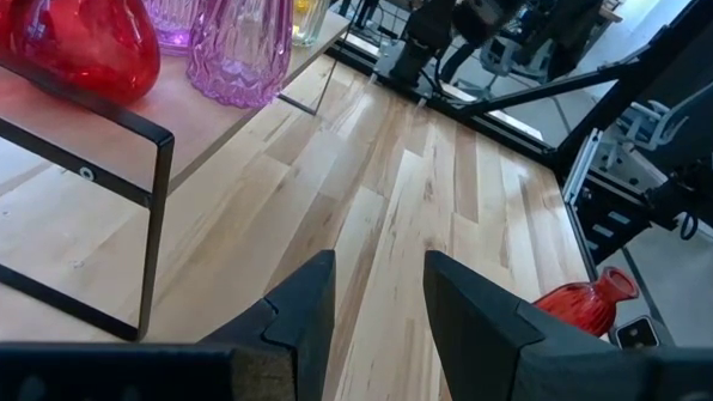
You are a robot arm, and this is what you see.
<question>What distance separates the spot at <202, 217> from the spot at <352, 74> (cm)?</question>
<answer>Approximately 48.2 centimeters.</answer>
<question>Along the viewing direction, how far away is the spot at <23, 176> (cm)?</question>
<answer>32.3 centimeters.</answer>
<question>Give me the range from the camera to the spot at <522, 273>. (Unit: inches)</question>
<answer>About 20.0 inches.</answer>
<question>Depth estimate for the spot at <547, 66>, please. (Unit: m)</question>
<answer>Roughly 2.830 meters from the viewpoint.</answer>
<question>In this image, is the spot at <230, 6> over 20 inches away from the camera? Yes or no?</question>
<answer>no</answer>
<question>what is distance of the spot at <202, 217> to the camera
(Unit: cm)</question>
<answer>Estimated at 36.9 centimeters.</answer>
